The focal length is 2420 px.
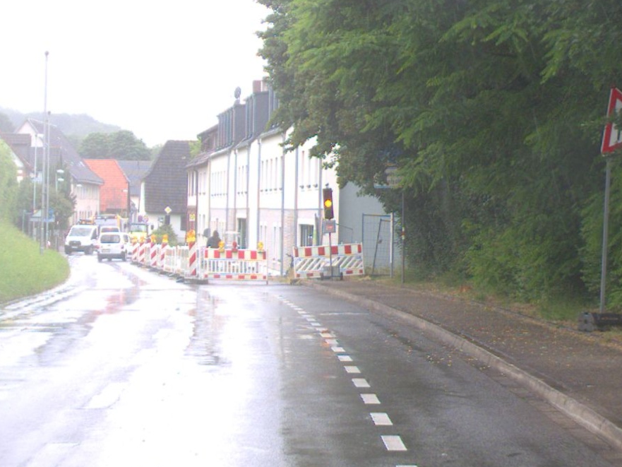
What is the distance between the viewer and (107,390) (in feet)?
66.5

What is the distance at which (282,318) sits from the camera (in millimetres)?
73351

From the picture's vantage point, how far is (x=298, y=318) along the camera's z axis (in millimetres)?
72941

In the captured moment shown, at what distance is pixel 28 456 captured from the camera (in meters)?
14.6

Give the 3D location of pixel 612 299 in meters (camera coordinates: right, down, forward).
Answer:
(4.37, 0.95, 35.04)

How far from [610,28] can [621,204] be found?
3.56 meters

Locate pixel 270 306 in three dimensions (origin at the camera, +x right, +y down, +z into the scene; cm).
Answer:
(-125, 224, 7393)

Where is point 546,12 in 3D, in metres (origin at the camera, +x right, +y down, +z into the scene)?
(2.73, -2.55, 28.15)

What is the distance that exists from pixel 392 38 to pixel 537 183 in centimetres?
576

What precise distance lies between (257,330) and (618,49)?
4872cm

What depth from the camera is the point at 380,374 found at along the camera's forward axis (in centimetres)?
2236

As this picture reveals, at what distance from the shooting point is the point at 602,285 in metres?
35.7

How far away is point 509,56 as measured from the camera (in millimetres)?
34062

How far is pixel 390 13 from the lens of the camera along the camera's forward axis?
3002 centimetres

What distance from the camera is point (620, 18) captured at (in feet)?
86.5

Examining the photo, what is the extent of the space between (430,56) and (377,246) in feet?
125
